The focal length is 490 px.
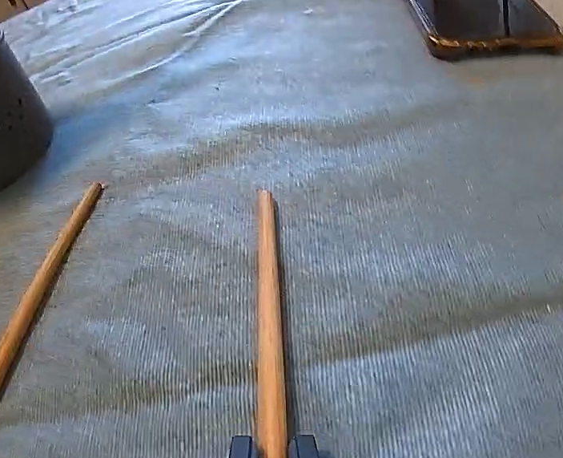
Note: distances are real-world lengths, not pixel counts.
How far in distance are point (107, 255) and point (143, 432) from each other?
0.079 m

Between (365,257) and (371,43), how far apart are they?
0.148 m

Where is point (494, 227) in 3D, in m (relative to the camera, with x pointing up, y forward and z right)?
(0.003, 0.160, 0.074)

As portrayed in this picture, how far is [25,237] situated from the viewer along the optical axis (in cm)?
21.0

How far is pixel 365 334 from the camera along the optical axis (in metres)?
0.143

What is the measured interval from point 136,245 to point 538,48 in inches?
8.90

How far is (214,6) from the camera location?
1.087ft

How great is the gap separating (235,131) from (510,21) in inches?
6.56

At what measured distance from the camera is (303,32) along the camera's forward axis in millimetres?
279

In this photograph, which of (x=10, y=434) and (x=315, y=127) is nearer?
(x=10, y=434)

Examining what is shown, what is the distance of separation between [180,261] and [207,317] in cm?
2.9

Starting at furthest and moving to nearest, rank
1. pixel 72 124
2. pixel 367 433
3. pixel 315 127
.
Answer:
pixel 72 124 → pixel 315 127 → pixel 367 433

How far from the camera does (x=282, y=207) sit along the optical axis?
7.29 inches

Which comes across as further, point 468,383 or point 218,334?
point 218,334

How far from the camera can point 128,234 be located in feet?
0.636

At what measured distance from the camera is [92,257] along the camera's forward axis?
190mm

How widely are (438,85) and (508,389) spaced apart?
15.0 cm

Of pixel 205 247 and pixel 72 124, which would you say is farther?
pixel 72 124

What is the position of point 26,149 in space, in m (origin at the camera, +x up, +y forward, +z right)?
(0.049, 0.245, -0.139)

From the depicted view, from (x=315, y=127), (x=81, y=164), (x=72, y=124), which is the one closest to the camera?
(x=315, y=127)

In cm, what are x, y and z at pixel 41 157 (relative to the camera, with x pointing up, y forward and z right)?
(4.5, 25.4, -13.4)

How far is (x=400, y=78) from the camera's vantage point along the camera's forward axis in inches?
9.02

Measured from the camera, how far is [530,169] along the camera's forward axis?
175 millimetres
